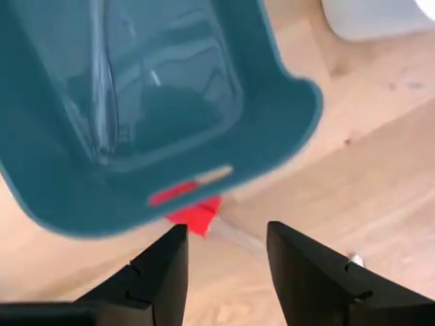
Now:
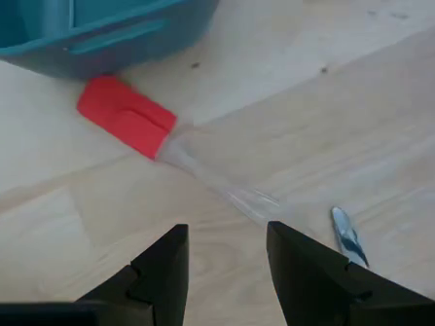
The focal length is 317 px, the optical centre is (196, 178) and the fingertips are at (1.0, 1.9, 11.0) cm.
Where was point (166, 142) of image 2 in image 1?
[213, 220]
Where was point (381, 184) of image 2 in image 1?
[389, 231]
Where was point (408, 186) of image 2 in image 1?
[409, 231]
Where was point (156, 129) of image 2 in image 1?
[205, 212]
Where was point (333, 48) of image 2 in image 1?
[355, 120]
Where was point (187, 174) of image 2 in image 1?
[231, 244]
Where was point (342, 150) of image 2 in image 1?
[359, 208]
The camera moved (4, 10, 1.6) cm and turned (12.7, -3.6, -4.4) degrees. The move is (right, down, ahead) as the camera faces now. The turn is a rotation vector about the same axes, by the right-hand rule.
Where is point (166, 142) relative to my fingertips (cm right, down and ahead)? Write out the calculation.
In image 1: (213, 220)
Lens distortion: small
With the camera's turn undone = (213, 220) rotated by (-12.7, 3.6, 4.4) degrees = (228, 297)
Parallax in y = 297 − 142 = 155 px
Pixels from centre = 297 − 178 = 119 px
Depth = (focal length × move down − pixels from centre × move ahead) / parallax = (317 × 10 − 119 × 1.6) / 155 = (3170 − 190.4) / 155 = 2979.6 / 155 = 19.2 cm
Right of the camera = (x − centre x) × depth / focal length = (166 − 196) × 19.2 / 317 = -1.8 cm
Down from the camera = (y − centre y) × depth / focal length = (142 − 178) × 19.2 / 317 = -2.2 cm
Offset = (right, down, depth) − fingertips = (-1.8, -2.2, 19.2) − (1.0, 1.9, 11.0) = (-2.8, -4.1, 8.2) cm
Between the fingers? no
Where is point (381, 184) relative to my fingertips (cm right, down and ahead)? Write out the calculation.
In image 1: (389, 231)
Lens distortion: small
With the camera's turn undone = (389, 231) rotated by (-12.7, 3.6, 4.4) degrees = (425, 329)
Parallax in y = 329 − 184 = 145 px
Pixels from centre = 329 − 178 = 151 px
Depth = (focal length × move down − pixels from centre × move ahead) / parallax = (317 × 10 − 151 × 1.6) / 145 = (3170 − 241.6) / 145 = 2928.4 / 145 = 20.2 cm
Right of the camera ≈ 12.0 cm
Down from the camera ≈ 0.4 cm
Offset = (right, down, depth) − fingertips = (12.0, 0.4, 20.2) − (1.0, 1.9, 11.0) = (11.0, -1.5, 9.2) cm
Between the fingers? no
